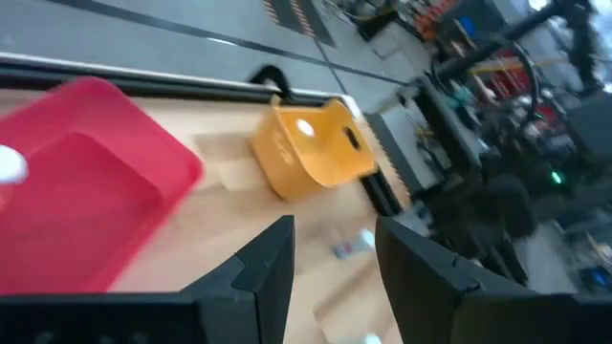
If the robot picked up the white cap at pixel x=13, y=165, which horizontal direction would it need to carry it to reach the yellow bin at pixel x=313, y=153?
right

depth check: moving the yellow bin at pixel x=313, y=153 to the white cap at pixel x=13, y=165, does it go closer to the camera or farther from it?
closer

